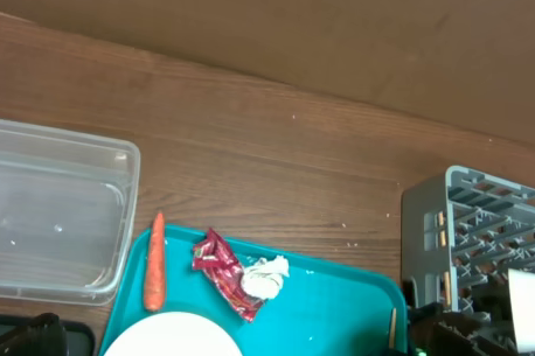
The carrot lies ahead of the gripper tips, along the gripper axis, by 311 mm.
Compared with the fingertips, the carrot sits off to the side by 118 mm left.
The white tissue lies roughly 431 mm from the fingertips.
Right now, the red wrapper is 419 mm from the gripper tips.
